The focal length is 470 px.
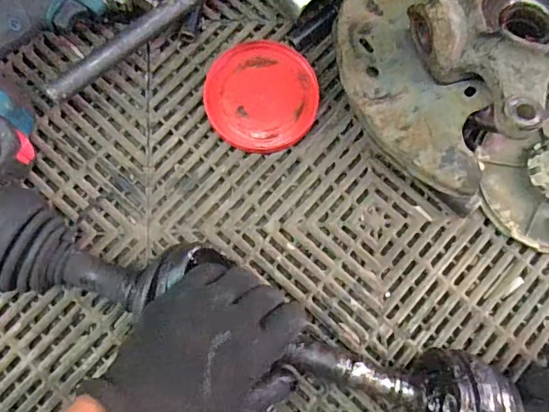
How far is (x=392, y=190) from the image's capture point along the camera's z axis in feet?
1.389

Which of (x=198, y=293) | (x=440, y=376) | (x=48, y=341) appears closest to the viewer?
(x=198, y=293)

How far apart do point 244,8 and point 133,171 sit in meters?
0.187

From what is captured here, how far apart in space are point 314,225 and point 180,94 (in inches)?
6.79

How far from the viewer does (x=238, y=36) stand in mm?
446

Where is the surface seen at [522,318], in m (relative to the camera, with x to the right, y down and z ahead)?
(0.216, 0.098, 0.411)

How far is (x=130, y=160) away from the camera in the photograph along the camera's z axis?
0.422 m

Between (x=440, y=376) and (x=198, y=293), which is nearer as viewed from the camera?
(x=198, y=293)

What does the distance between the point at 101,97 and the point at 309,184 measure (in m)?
0.204

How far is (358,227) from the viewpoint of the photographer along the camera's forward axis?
1.375 feet

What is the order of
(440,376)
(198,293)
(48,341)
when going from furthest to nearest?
(48,341)
(440,376)
(198,293)

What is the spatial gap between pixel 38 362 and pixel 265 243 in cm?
21.2

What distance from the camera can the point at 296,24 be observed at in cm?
44.6

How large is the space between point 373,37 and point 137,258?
0.266 meters

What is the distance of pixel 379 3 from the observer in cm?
37.5

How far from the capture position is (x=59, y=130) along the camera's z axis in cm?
42.3

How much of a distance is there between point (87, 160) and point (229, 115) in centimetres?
13.3

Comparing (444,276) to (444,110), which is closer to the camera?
(444,110)

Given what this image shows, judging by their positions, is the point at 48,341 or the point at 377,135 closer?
the point at 377,135

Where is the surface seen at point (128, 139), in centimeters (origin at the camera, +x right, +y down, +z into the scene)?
(-13.2, -5.9, 42.4)

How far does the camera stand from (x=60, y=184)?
415mm

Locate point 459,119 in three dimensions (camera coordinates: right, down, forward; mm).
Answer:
(134, -63, 340)

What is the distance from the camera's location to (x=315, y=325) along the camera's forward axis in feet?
1.323
